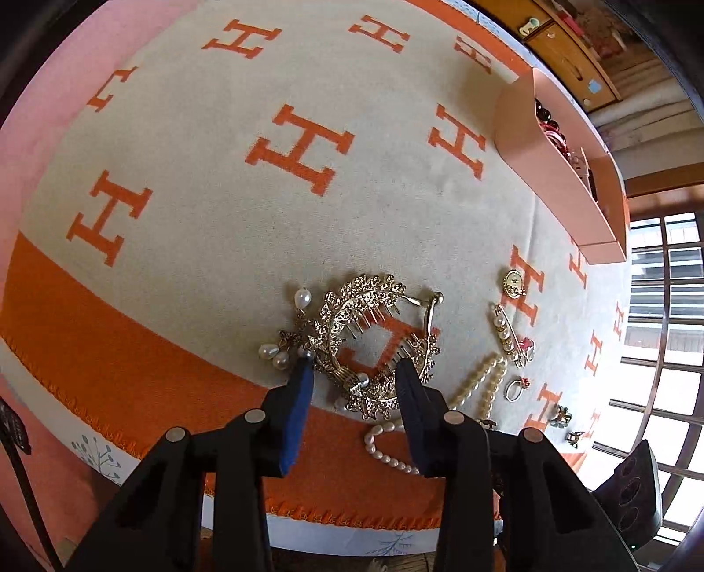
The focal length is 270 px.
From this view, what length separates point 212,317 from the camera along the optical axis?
111 mm

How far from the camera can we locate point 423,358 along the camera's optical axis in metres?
0.139

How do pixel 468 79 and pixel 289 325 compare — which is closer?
pixel 289 325

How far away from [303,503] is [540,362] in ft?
0.640

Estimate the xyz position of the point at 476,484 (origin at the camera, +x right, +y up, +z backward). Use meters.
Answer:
(0.030, -0.045, -0.049)

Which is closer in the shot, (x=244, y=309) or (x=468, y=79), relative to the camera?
(x=244, y=309)

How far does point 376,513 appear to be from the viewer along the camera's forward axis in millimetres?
133

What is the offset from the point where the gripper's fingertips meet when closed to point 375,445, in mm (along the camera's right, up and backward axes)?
(14, -46, -2)

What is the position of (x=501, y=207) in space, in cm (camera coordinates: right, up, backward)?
(10.4, 6.2, -15.8)

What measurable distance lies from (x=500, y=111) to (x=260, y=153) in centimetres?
18.7

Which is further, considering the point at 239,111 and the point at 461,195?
the point at 461,195

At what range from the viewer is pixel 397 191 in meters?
0.136

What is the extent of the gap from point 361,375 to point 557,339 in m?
0.177

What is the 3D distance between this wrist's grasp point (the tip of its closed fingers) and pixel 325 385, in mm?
14

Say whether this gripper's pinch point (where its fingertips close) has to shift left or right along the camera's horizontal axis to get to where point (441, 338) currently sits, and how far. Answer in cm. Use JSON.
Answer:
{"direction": "right", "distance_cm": 5.0}

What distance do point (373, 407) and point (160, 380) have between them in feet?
0.355

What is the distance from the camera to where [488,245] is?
153mm

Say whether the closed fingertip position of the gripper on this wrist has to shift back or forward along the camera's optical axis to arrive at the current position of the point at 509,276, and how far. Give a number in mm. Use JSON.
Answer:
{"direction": "forward", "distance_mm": 27}

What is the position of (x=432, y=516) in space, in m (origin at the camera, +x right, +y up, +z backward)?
(0.061, -0.161, -0.145)

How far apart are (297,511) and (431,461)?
10.8 centimetres

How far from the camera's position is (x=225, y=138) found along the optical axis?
11.0 cm

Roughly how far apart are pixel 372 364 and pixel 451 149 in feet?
0.460

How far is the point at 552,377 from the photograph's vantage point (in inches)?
6.97

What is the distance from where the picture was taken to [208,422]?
10.9 centimetres

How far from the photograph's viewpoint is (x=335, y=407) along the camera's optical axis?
12.7 cm
